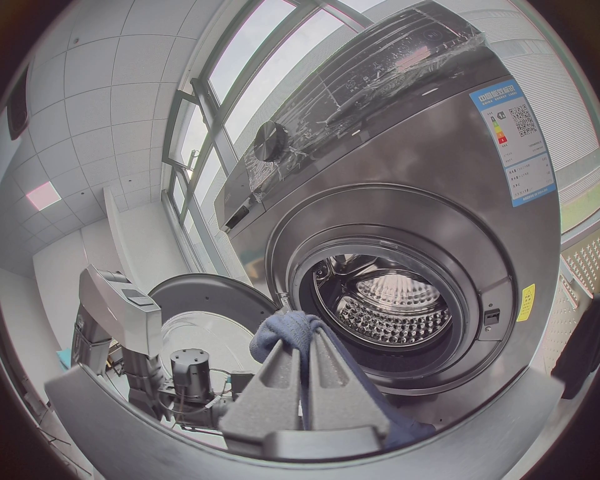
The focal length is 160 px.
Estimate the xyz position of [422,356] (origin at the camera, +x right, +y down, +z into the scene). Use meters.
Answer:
(0.240, 0.229, 0.227)

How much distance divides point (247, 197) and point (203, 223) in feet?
8.544

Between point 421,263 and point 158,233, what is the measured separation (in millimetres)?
4355

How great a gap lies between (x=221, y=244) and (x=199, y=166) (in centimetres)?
118.6

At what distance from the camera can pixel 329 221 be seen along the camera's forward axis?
220 mm

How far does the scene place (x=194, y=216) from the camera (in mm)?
2477

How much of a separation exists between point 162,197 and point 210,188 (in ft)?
7.934

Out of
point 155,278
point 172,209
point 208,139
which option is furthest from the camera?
point 172,209

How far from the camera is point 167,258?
9.761 ft

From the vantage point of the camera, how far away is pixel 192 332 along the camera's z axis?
0.933 feet

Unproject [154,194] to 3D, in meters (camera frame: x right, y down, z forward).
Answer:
(-3.372, -1.049, 2.908)

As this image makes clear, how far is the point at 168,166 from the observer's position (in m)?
2.577

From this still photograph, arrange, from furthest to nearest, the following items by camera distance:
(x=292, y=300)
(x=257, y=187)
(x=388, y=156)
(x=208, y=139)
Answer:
(x=208, y=139), (x=292, y=300), (x=257, y=187), (x=388, y=156)

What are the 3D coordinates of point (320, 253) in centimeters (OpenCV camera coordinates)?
(3.1, 2.0, 24.1)

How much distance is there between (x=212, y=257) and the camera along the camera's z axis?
97.83 inches

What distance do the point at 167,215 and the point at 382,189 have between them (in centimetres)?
444.4

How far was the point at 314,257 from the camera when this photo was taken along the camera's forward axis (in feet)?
0.830

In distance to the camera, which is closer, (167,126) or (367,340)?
(367,340)

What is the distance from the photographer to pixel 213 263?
2506 millimetres

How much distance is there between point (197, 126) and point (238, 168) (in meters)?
2.293

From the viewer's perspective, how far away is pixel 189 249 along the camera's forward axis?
3288mm

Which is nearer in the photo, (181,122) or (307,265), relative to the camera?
(307,265)

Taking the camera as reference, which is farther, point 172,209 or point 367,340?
point 172,209
